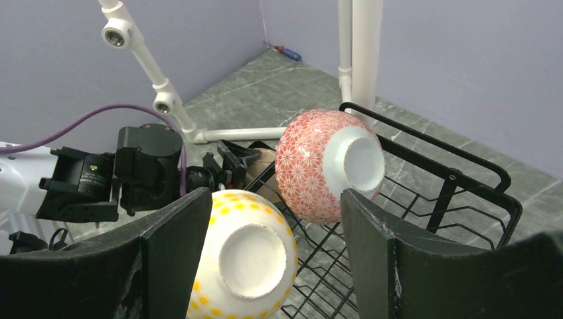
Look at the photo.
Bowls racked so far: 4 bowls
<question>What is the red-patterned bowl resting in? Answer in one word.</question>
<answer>rack</answer>
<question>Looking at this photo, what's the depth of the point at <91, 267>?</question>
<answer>~59 mm</answer>
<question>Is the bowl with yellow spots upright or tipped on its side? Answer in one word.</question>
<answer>tipped</answer>
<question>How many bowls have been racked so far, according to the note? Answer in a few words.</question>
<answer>4 bowls</answer>
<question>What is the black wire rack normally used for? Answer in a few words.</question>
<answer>holding dishes to dry</answer>
